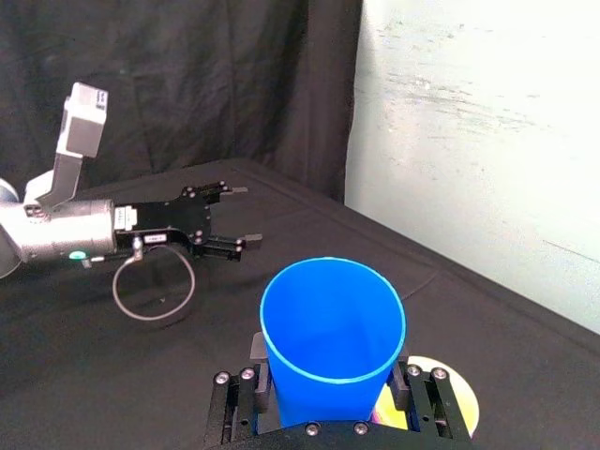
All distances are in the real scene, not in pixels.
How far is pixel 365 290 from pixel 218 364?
248mm

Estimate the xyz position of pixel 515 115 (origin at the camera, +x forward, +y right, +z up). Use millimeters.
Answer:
(646, 373, 203)

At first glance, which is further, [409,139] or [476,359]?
[409,139]

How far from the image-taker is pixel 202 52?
0.726 m

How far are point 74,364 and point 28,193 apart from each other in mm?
169

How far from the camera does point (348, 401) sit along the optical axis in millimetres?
138

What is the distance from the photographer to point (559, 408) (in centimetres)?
32.7

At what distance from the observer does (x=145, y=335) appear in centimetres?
39.6

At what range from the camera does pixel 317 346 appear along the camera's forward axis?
7.42 inches

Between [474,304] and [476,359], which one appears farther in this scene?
[474,304]

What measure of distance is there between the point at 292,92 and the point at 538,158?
0.535 m

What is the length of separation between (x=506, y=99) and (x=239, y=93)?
1.736 feet

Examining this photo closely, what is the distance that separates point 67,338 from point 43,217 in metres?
0.138

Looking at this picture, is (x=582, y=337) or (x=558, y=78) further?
(x=558, y=78)

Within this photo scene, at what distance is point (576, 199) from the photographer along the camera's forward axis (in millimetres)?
607

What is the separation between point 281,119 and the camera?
0.897 metres

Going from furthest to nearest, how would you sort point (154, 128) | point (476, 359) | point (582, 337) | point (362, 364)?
point (154, 128) → point (582, 337) → point (476, 359) → point (362, 364)

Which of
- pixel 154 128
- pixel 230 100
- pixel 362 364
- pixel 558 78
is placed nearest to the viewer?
pixel 362 364

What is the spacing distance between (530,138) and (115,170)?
79.1 cm

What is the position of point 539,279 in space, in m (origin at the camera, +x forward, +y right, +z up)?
(0.695, 0.448, -0.093)

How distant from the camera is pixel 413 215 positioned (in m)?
0.898

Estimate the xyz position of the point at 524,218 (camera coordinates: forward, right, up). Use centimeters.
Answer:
(68.4, 41.2, 2.2)

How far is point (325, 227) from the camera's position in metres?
0.608
